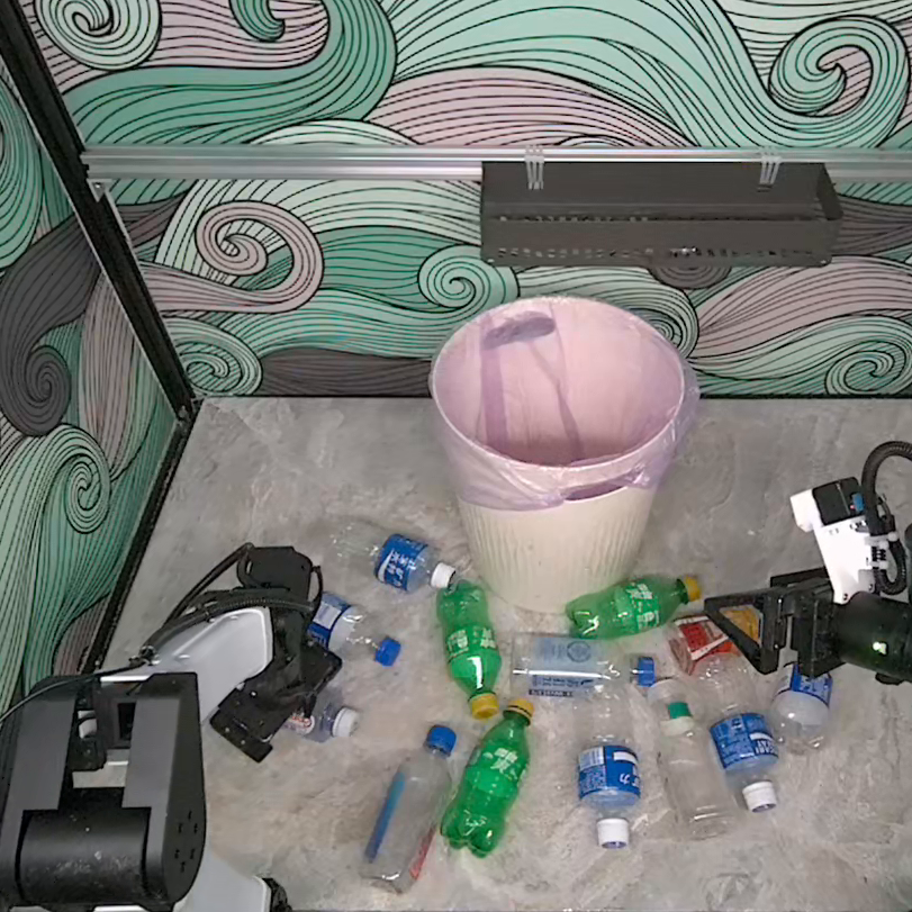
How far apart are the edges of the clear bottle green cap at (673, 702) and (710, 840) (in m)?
0.139
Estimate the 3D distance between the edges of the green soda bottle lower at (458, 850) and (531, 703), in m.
0.163
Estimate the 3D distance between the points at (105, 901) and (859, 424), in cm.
109.0
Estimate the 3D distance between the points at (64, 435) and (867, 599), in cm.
90.2
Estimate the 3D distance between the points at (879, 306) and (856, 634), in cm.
70.3
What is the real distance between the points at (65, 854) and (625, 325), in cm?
69.7
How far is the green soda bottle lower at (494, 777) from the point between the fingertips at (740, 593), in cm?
31.4
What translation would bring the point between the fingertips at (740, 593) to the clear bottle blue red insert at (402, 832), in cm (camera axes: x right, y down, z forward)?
-31.6, 26.3, 12.0
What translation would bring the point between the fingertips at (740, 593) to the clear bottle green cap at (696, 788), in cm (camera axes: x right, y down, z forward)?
-0.8, 23.2, 15.4
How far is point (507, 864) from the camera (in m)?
0.819
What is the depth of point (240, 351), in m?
1.214
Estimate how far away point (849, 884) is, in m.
0.807
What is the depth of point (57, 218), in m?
0.964
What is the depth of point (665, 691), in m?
0.913
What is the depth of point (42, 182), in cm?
93.5
